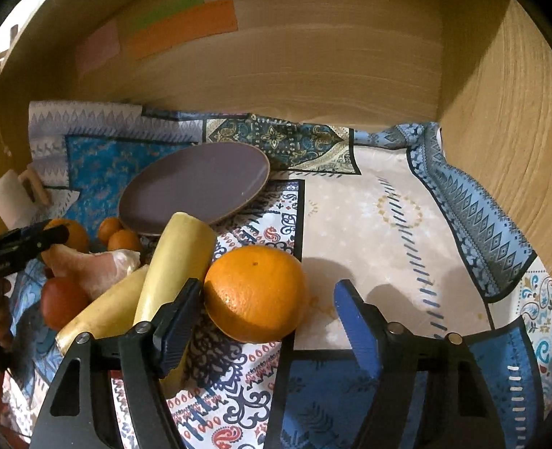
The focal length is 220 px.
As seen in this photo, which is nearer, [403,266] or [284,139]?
[403,266]

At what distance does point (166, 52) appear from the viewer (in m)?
0.263

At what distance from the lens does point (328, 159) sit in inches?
12.45

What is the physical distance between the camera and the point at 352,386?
0.093 m

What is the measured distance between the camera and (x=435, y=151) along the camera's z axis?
10.26 inches

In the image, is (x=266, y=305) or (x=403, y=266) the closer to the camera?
(x=266, y=305)

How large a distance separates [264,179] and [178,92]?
10.31 inches

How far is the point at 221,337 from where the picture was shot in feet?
0.426

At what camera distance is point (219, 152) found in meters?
0.307

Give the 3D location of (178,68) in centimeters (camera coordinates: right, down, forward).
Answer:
(-16.4, -26.9, 28.6)

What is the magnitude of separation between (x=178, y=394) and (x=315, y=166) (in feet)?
0.968

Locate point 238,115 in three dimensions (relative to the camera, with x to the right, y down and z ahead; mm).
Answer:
(-60, -179, 332)

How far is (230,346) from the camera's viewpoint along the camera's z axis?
0.409 ft

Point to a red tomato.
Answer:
(63, 301)

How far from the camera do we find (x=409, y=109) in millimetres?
274

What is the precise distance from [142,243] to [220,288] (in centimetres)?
15.0

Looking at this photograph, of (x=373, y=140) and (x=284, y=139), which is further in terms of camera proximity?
(x=284, y=139)

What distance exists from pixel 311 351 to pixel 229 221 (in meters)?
0.144
